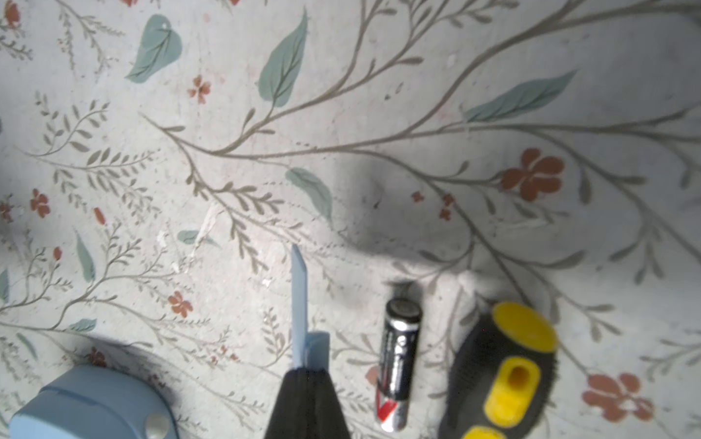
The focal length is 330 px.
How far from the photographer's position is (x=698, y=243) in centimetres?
10.8

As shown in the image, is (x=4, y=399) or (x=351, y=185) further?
(x=4, y=399)

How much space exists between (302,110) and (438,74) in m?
0.049

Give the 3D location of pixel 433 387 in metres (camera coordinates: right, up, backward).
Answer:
(0.033, -0.064, -0.144)

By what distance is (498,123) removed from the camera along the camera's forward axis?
110mm

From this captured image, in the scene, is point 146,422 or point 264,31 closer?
point 264,31

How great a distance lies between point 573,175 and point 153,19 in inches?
6.51

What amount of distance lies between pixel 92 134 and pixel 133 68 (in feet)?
0.143

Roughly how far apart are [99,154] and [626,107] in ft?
0.695

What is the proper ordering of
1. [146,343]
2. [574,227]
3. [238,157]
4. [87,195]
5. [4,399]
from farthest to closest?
[4,399] → [146,343] → [87,195] → [238,157] → [574,227]

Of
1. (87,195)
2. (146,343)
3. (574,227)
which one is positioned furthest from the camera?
(146,343)

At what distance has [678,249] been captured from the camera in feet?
0.361

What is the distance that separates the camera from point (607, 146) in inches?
4.16

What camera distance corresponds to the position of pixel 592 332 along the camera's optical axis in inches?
4.83

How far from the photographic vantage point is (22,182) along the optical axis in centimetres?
17.2

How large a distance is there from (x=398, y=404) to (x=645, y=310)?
0.086 metres

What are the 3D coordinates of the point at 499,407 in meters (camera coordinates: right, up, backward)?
(0.044, -0.053, -0.109)

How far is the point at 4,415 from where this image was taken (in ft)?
0.836

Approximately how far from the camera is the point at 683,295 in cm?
11.3

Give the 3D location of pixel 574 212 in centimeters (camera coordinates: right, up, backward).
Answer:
(6.9, 0.3, -11.3)

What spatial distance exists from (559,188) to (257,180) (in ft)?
0.352

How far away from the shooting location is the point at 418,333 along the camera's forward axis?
0.418ft

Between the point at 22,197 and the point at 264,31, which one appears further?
the point at 22,197
